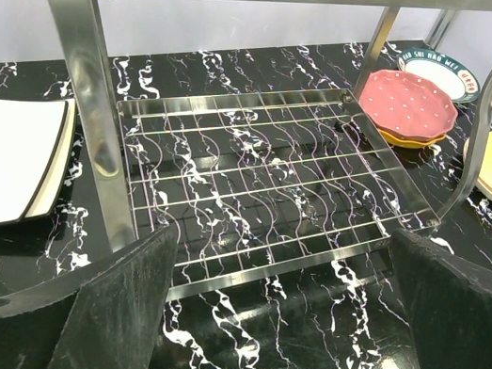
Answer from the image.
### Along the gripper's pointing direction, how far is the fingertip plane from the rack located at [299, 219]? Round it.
Around 23 cm.

